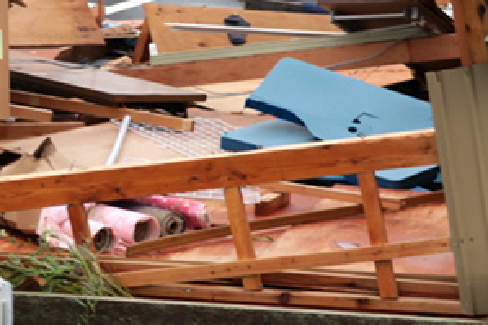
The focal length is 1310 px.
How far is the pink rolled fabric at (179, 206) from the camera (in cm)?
685.9
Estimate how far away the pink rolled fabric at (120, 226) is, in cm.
651.2
